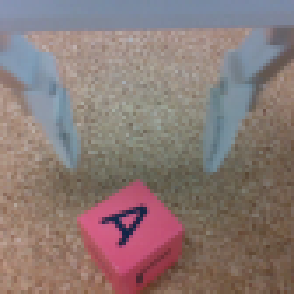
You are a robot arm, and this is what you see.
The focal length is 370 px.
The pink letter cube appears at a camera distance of 16.1cm.
